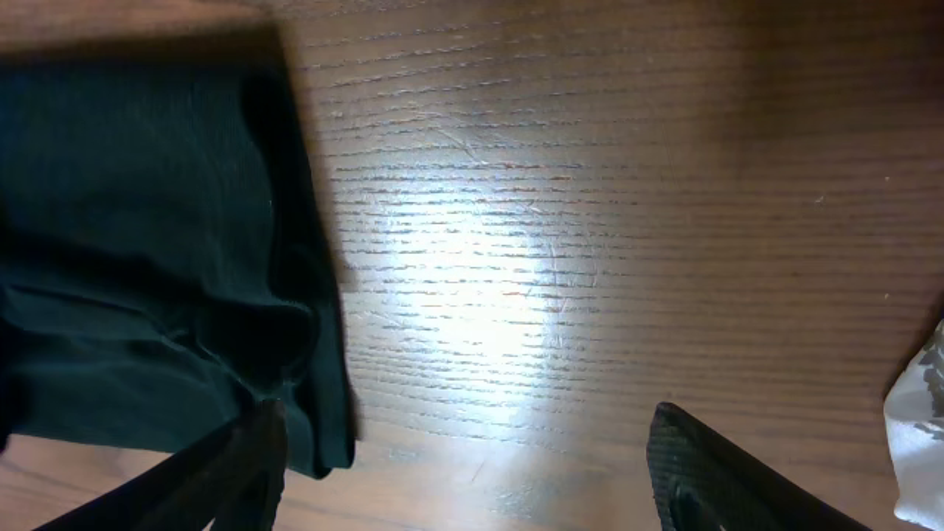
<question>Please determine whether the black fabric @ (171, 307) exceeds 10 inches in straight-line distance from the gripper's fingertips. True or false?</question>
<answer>false</answer>
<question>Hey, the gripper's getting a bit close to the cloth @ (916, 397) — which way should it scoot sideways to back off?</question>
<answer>left</answer>
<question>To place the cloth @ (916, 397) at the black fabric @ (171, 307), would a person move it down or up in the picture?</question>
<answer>up</answer>
